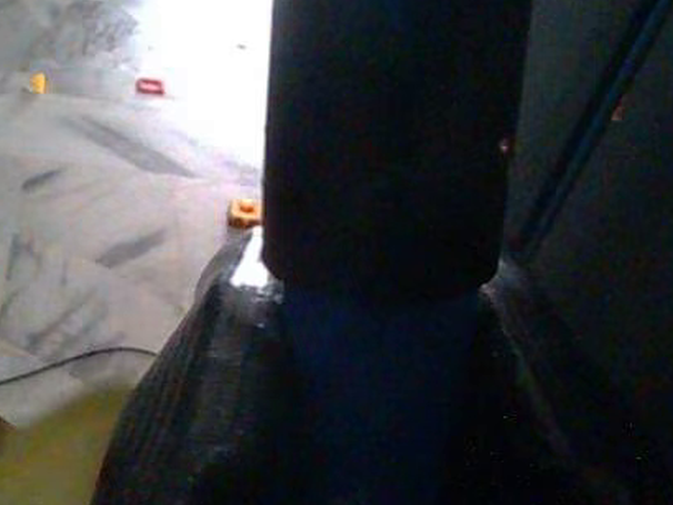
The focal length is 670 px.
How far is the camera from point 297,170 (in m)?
0.064

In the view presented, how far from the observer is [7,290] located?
1111 mm

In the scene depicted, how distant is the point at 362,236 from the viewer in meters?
0.063

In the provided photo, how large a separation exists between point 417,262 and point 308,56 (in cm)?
2.2

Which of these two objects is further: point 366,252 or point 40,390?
point 40,390

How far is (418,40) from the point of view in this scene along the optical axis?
0.189 feet

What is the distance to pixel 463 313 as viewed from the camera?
0.225 feet

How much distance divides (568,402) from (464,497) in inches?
0.73

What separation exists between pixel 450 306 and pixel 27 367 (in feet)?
3.493

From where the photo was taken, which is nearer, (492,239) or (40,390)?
(492,239)

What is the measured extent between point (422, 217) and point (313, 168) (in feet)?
0.036

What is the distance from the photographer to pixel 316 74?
0.197ft

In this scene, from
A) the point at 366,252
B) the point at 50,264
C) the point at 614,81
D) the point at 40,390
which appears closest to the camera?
the point at 366,252

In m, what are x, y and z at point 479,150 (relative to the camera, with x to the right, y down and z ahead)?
(0.013, -0.009, 0.062)

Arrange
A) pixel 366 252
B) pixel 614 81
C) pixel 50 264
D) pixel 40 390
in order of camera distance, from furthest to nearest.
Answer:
1. pixel 50 264
2. pixel 40 390
3. pixel 614 81
4. pixel 366 252

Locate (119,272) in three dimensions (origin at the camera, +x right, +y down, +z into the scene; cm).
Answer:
(-39.9, 3.6, 121.2)

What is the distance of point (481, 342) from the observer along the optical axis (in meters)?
0.070

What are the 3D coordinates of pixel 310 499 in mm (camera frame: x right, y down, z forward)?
(-3, 27, 74)

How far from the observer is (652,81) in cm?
35.8

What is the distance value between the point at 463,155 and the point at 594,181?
36.5cm

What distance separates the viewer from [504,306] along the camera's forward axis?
71 millimetres

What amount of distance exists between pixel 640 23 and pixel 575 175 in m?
0.091

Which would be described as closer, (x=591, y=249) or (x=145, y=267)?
(x=591, y=249)
